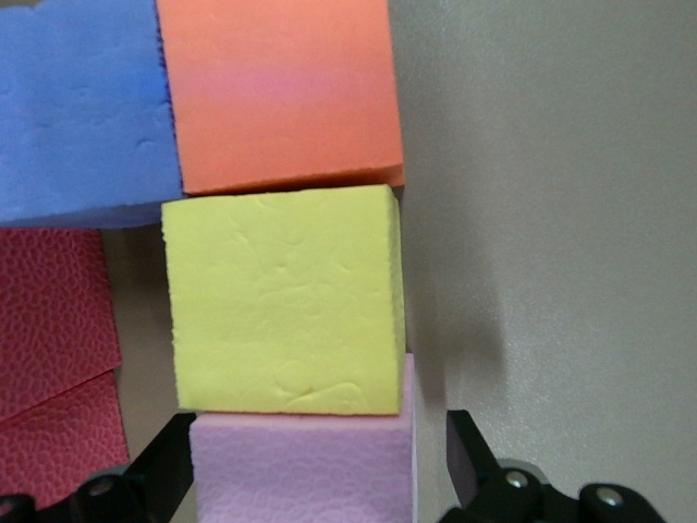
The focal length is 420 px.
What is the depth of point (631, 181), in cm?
15.0
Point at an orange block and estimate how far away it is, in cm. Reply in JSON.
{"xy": [284, 93], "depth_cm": 10.5}
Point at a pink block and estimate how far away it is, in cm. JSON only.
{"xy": [291, 469], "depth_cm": 10.9}
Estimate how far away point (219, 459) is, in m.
0.112
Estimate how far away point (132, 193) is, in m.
0.116
